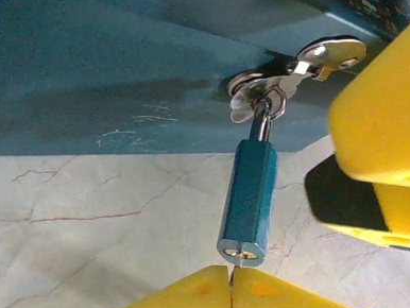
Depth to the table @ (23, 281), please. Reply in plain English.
Approximately 0.094 m.
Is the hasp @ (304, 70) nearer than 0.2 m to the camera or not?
Yes.
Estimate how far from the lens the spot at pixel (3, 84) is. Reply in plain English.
About 0.076 m.
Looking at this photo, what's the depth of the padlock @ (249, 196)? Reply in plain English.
I'd say 0.095 m.
